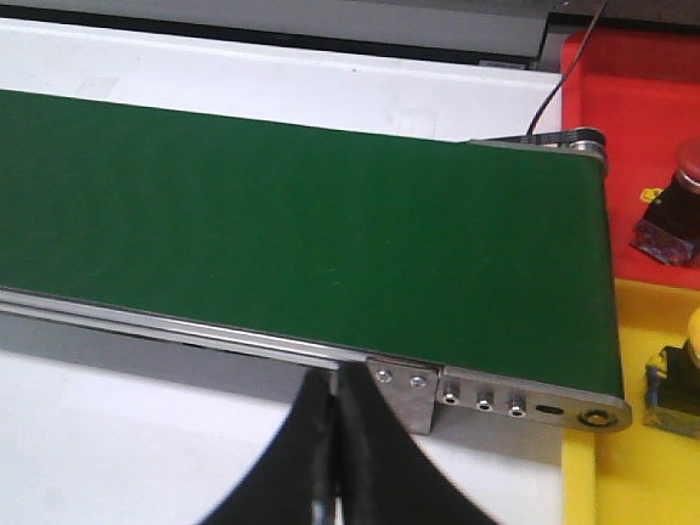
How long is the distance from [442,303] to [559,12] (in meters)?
0.300

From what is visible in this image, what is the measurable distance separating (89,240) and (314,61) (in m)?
0.294

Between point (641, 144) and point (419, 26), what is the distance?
0.665 ft

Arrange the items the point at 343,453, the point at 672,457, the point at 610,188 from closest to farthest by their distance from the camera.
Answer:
the point at 343,453
the point at 672,457
the point at 610,188

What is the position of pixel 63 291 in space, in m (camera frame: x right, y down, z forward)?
(-0.142, 0.014, 0.295)

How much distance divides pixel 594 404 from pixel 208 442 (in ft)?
0.631

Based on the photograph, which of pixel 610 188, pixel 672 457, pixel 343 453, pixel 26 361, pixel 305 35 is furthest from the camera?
pixel 305 35

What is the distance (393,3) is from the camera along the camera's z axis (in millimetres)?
495

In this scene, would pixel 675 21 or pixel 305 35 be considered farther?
pixel 305 35

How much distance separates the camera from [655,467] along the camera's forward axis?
1.006ft

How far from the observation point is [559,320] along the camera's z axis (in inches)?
11.03

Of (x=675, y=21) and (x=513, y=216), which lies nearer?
(x=513, y=216)

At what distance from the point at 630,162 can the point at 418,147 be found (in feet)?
0.601

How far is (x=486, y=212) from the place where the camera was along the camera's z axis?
1.057 feet

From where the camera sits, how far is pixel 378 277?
0.973 ft

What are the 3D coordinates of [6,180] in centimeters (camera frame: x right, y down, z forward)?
(-20.0, -4.8, 34.5)

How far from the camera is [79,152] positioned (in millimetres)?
358

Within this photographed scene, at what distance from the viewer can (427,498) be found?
0.071 meters

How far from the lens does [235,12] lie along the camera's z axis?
0.541 m

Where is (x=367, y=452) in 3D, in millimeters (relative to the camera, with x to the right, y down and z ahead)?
(2, 26, 83)

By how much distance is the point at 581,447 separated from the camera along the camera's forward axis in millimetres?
286

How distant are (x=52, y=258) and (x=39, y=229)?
0.025 m

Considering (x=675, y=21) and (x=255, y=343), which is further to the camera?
(x=675, y=21)
